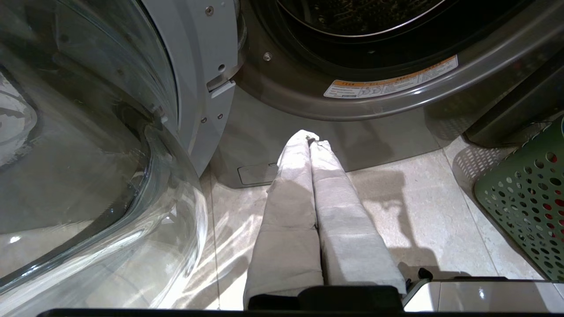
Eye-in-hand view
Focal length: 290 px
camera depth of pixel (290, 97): 46.8 centimetres
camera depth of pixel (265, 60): 40.9 centimetres
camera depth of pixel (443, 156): 81.2 centimetres
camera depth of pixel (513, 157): 60.9 centimetres
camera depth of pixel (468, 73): 51.4 centimetres
